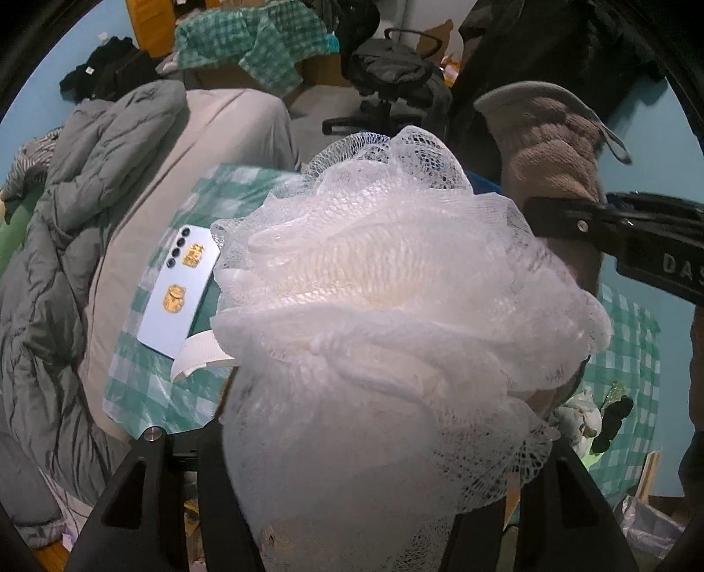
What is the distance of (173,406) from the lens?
22.9cm

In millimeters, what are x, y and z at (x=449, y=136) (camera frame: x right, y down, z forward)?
(422, -687, 963)

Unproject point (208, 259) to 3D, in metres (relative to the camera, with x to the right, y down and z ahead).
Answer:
(-0.164, -0.042, 0.280)

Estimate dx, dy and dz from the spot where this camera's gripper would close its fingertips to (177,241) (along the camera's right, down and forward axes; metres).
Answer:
(-0.215, -0.103, 0.153)

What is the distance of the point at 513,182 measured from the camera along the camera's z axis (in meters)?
0.111

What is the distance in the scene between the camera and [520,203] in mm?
113

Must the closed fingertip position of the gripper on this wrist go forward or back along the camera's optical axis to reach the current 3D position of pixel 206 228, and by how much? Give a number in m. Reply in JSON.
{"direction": "forward", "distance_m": 0.162}

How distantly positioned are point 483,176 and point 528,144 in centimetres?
111.2

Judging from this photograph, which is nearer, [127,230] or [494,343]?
[494,343]

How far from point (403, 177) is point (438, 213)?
2.8 cm

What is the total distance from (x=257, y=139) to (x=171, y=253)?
682 mm

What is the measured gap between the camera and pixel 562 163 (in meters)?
0.082

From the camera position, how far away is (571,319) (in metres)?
0.066

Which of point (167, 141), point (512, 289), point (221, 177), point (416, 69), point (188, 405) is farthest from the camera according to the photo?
point (416, 69)

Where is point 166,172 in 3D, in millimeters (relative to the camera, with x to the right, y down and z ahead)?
(-560, -376, 620)

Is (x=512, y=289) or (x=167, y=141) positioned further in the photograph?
(x=167, y=141)

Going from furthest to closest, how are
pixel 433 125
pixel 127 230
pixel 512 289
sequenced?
pixel 433 125 > pixel 127 230 > pixel 512 289

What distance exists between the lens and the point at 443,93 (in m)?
0.821

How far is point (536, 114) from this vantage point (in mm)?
81

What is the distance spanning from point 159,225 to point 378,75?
3.013 feet

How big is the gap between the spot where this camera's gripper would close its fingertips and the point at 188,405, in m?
0.214

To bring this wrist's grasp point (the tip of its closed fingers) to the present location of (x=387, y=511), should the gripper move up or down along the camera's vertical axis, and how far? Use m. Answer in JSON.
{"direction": "down", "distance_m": 0.017}

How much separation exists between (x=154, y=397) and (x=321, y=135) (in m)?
1.457

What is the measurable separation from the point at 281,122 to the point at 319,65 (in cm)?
99.7

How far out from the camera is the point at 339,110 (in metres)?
1.378

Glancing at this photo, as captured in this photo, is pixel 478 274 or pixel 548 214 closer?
pixel 478 274

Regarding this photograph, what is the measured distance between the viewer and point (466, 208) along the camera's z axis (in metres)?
0.084
